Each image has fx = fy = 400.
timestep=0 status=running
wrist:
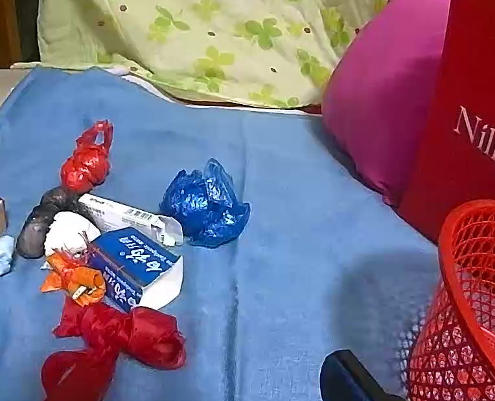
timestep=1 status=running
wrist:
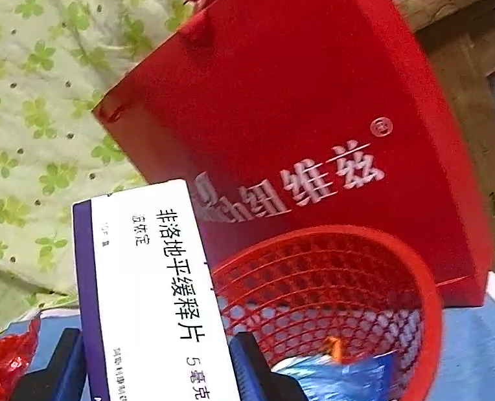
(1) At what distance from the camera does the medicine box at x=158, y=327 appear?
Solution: approximately 11.0 cm
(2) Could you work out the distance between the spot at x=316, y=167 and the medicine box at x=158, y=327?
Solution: approximately 22.0 cm
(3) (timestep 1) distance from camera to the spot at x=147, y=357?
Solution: approximately 10.4 cm
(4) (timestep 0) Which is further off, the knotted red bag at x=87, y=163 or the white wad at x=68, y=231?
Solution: the knotted red bag
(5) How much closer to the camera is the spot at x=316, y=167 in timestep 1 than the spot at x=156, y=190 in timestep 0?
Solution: 23.5 cm
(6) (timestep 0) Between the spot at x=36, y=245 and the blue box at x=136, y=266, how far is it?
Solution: approximately 13.1 cm
